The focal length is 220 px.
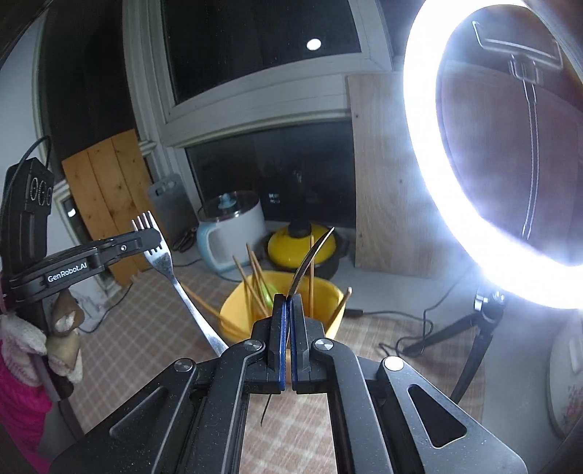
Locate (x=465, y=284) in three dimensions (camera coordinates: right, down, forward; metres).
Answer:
(0.384, 0.095, 0.367)

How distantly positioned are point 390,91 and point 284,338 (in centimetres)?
39.8

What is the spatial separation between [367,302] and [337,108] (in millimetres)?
383

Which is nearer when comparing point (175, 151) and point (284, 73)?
point (284, 73)

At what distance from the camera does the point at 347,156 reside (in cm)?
49.0

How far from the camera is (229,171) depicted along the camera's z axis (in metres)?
0.667

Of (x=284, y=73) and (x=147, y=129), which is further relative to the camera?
(x=147, y=129)

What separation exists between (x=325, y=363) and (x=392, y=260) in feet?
1.389

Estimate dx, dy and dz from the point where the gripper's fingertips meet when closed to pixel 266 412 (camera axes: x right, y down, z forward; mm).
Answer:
(-33, 215, 128)

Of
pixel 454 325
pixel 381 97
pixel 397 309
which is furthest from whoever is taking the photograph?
pixel 397 309

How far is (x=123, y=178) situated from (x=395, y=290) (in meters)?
0.779

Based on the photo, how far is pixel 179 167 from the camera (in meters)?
0.703

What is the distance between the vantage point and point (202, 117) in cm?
51.7

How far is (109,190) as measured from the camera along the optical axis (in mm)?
485

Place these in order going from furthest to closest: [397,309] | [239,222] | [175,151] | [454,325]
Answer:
[175,151], [239,222], [397,309], [454,325]

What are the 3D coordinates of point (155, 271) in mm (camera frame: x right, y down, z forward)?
(-416, 96, 610)

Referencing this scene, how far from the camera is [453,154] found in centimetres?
14.6

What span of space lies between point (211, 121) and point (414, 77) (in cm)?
53.0

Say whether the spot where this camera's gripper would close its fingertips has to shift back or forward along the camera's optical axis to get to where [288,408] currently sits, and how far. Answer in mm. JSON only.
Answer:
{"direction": "forward", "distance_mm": 131}

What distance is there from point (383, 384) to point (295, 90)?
483mm

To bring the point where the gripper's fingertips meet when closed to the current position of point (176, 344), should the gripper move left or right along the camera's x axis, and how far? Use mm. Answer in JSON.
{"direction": "left", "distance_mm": 228}

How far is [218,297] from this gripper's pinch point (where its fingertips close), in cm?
39.7

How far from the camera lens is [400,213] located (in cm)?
38.6

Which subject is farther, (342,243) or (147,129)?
(147,129)

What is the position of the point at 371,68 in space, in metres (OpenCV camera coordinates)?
(0.147, -0.305, 0.288)

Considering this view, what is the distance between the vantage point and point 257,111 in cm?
44.9

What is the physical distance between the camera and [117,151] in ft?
1.589
